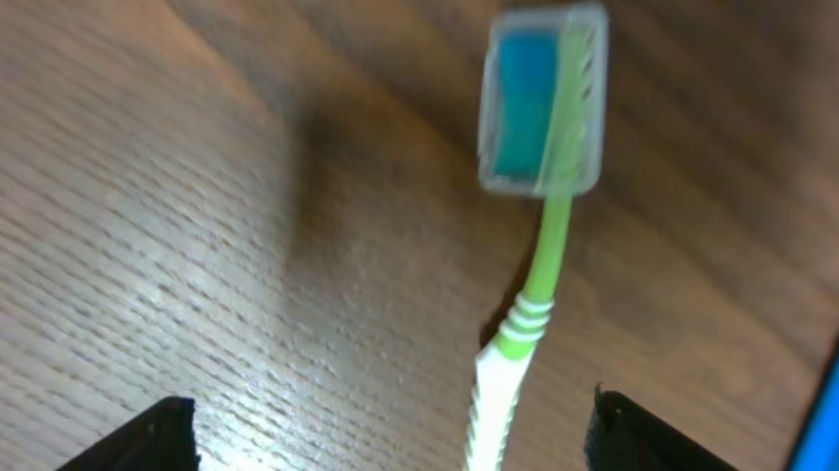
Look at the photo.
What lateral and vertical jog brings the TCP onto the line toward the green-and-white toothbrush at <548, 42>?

3.4 cm to the right, 5.5 cm up

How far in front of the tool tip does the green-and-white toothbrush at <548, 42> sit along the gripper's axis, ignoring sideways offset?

4.6 cm

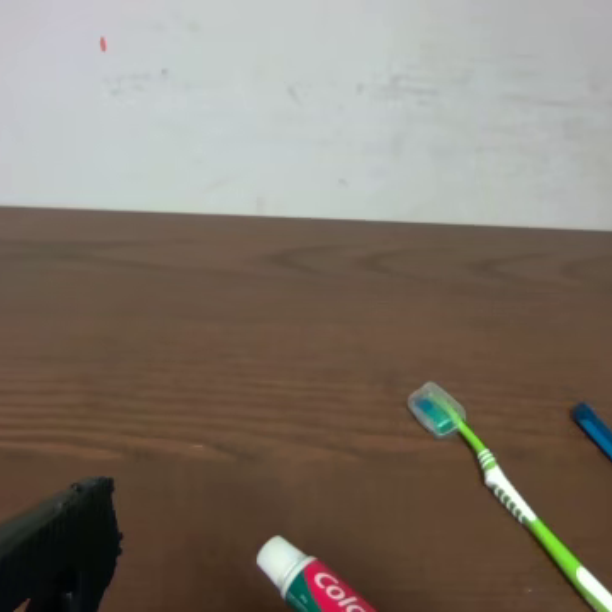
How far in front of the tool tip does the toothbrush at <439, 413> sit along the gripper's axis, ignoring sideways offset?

21.1 cm

